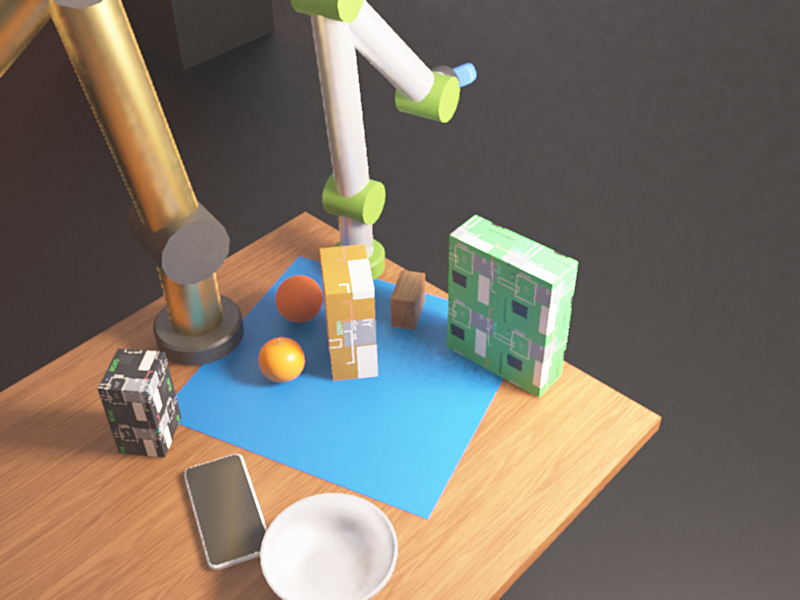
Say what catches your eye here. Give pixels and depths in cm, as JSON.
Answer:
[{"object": "block", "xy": [407, 300], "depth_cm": 136.3}, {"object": "ball", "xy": [299, 298], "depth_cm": 136.7}]

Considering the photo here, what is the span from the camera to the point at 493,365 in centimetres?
131.9

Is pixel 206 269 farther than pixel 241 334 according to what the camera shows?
No

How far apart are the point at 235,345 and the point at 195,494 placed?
0.268m

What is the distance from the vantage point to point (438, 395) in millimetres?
1297

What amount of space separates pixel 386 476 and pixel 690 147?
2.097 meters

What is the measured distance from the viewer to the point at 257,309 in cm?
144.1

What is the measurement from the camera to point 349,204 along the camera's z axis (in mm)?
1390

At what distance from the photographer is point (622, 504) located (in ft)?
6.245

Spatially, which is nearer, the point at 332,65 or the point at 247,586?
the point at 247,586

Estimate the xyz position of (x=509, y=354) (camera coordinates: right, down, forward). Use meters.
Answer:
(0.152, 0.076, 1.282)

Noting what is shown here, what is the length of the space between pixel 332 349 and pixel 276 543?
29.5cm

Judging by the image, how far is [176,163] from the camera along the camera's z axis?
117.1 centimetres

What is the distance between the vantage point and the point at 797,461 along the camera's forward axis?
1980 mm

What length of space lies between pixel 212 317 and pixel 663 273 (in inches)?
58.61

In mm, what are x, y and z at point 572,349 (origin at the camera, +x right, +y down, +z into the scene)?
(420, 121, 2249)

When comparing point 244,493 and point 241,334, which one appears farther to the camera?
point 241,334

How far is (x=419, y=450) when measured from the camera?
1224 millimetres
